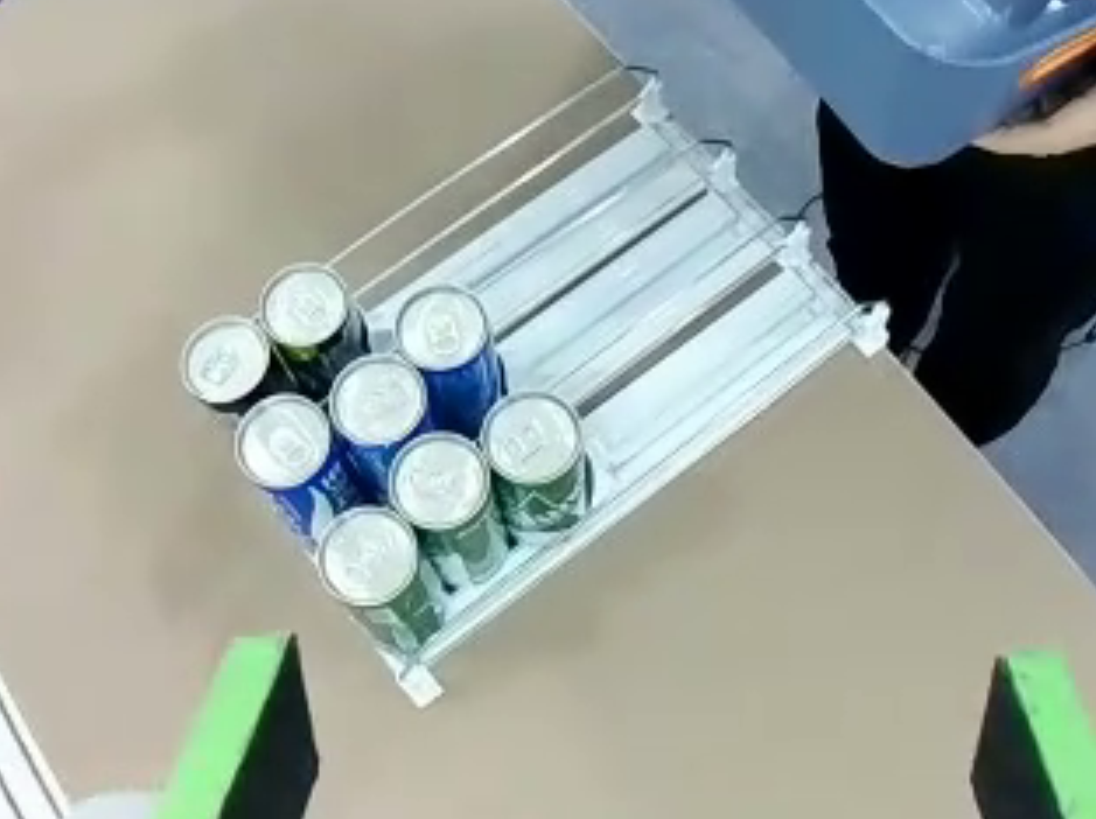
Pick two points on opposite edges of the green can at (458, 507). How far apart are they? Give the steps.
Actual size: about 4.3 cm
Edge pixels: (411, 524), (490, 497)
Size in the image = sqrt((490 - 411)^2 + (524 - 497)^2) = 83 px
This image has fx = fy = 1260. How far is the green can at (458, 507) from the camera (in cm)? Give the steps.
Depth = focal length * actual size / size in the image = 1260 * 4.3 / 83 = 65.3 cm
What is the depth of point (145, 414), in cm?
79.7
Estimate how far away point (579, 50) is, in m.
0.917
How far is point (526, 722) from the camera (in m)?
0.715
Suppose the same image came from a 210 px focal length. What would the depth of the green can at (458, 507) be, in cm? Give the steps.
Depth = focal length * actual size / size in the image = 210 * 4.3 / 83 = 10.9 cm
